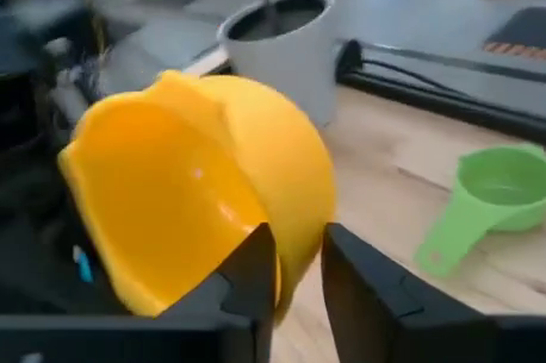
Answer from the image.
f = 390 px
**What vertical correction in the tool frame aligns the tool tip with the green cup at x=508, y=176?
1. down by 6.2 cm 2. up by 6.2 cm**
1.

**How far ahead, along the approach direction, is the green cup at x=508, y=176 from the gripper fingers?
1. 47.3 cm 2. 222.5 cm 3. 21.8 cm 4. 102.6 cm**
3.

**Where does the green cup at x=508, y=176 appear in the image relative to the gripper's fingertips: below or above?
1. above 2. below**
1.

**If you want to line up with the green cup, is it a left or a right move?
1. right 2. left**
1.

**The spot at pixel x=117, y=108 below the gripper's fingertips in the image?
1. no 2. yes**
1.

